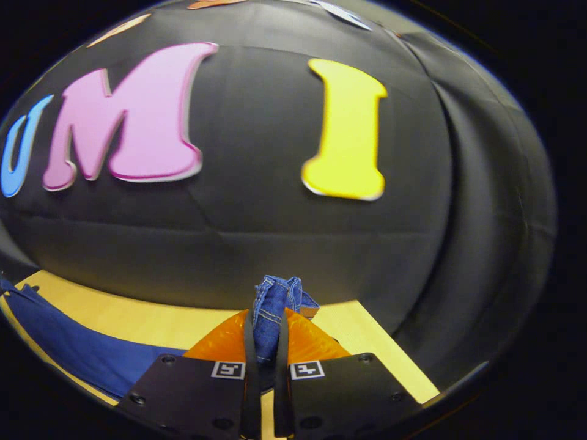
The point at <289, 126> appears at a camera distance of 26.8 cm.
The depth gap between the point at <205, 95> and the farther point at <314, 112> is 6.7 cm.
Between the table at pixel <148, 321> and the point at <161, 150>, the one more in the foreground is the point at <161, 150>.
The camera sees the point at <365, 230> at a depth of 38.9 cm.
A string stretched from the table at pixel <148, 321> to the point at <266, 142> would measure 46.6 cm.
